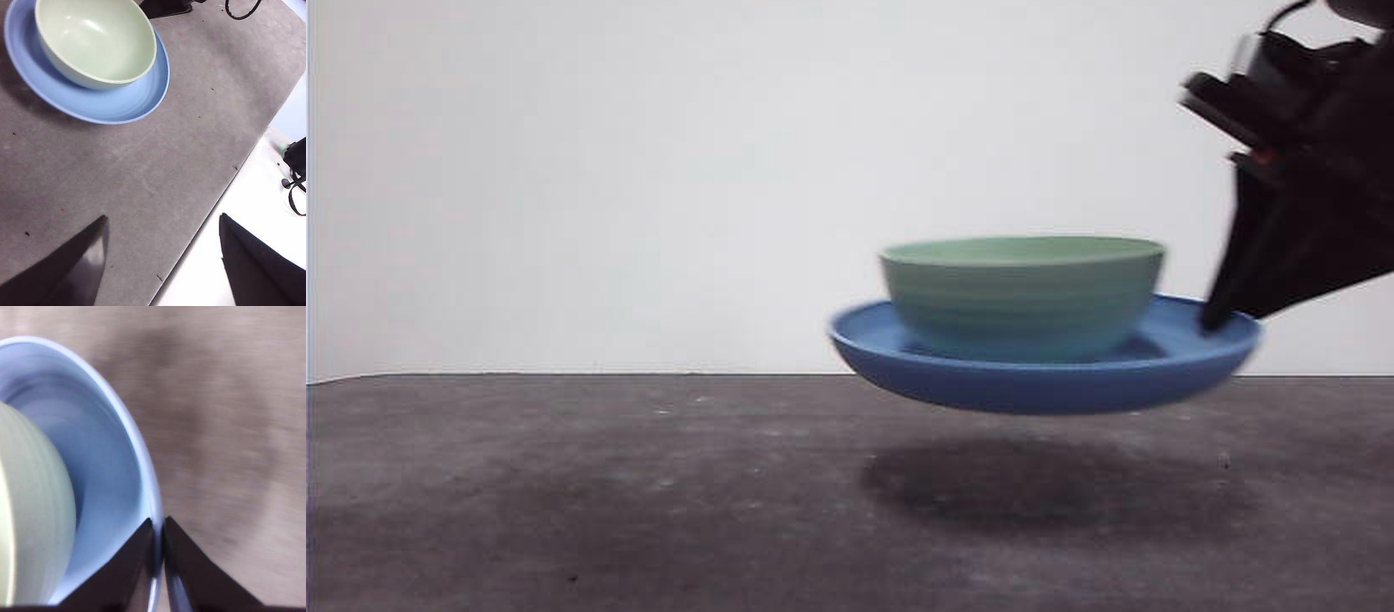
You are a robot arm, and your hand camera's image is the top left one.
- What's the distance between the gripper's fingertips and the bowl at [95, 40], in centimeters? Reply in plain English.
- I'd put it at 40.3 cm.
